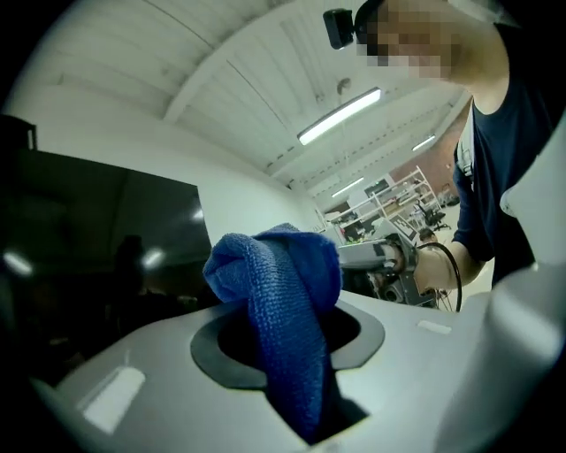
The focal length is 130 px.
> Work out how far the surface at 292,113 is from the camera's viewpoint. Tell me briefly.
Around 1.39 metres.
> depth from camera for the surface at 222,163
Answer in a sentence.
It's about 1.24 metres away.
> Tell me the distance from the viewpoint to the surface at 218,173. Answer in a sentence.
I'd estimate 1.12 metres.
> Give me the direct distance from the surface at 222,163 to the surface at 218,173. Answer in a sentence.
It's about 0.21 metres.
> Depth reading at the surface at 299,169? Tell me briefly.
Roughly 2.69 metres.
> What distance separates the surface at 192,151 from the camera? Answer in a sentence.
It's about 0.92 metres away.
